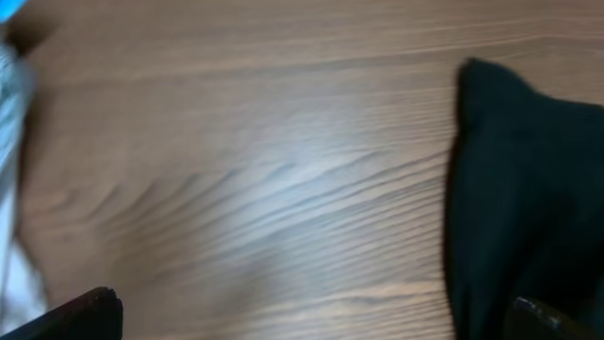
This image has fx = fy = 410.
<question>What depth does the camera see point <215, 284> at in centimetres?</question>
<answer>33.8 cm.</answer>
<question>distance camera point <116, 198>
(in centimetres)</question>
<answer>33.5 cm.</answer>
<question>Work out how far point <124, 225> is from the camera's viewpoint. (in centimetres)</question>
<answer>33.3 cm.</answer>
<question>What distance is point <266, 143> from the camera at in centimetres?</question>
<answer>36.2 cm.</answer>
